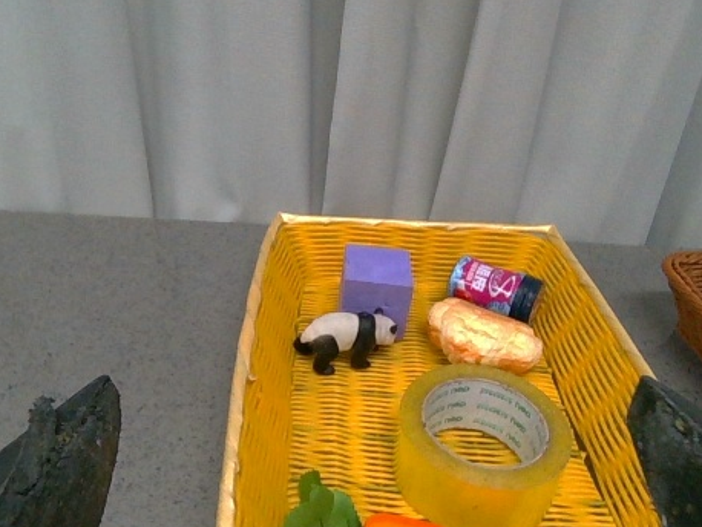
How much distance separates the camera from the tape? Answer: 18 inches
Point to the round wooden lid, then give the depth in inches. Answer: no round wooden lid visible
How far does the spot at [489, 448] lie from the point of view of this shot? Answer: 18 inches
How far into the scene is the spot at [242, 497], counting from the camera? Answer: 13 inches
